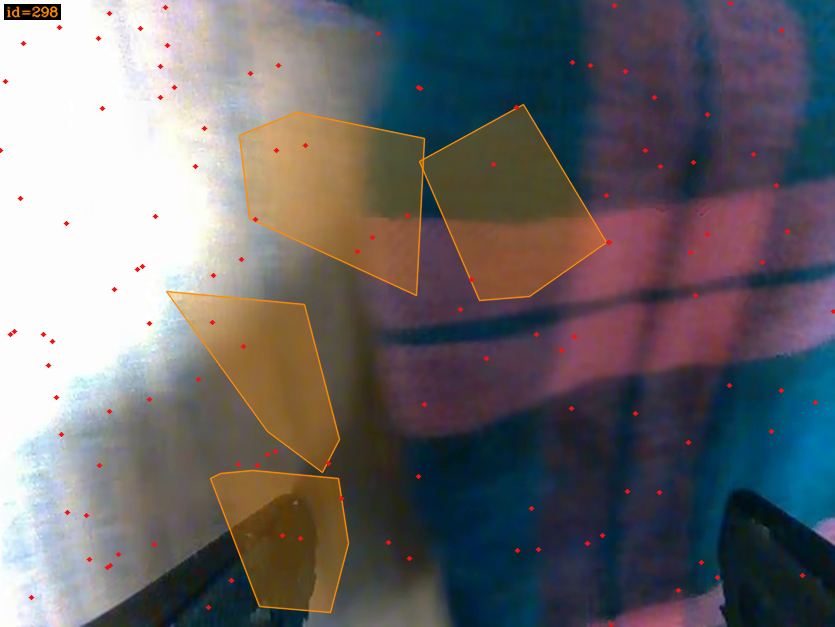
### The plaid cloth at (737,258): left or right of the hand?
right

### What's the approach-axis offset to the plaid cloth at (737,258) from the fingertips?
1.0 cm

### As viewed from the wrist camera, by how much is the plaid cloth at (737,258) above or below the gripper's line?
up 4.2 cm

